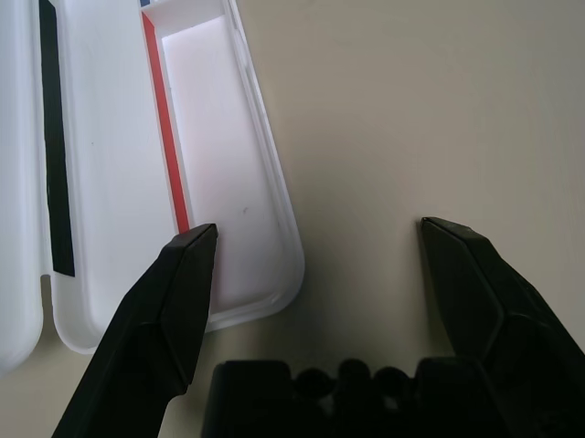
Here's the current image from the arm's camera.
1. The point at (393, 319) or the point at (508, 283), farther from camera?
the point at (393, 319)
2. Pick the farther one: the point at (441, 179) or the point at (121, 334).
the point at (441, 179)
3. quick q: the point at (452, 224) under 0.2 m from the cam? Write 1 for yes and 0 for no.
1
4. At what distance from the camera does the point at (511, 36) appear? In m, please.
about 0.131 m
